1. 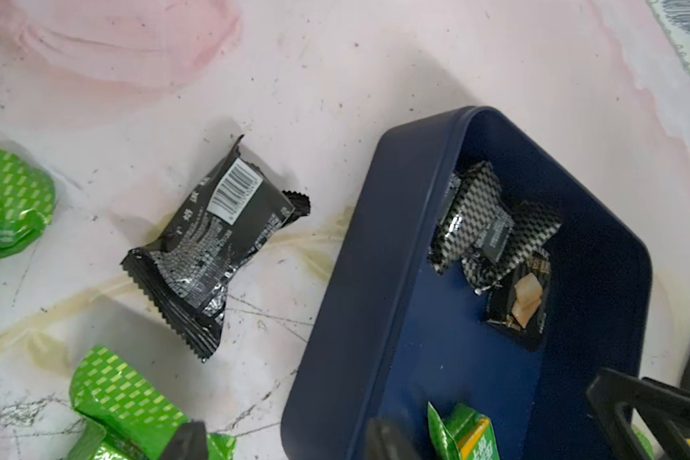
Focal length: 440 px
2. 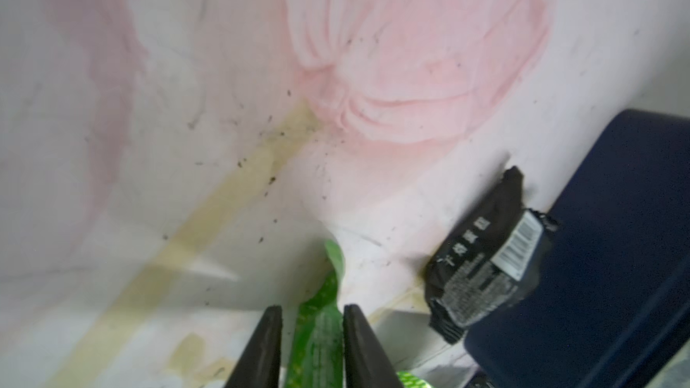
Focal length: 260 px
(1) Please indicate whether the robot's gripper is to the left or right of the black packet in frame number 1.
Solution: right
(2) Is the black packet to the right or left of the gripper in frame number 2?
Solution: right
